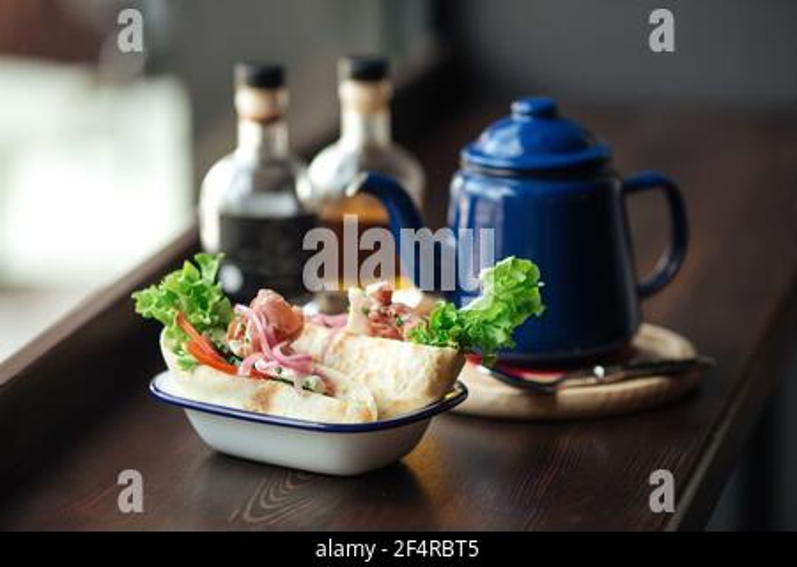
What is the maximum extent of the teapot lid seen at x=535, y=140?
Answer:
9 centimetres
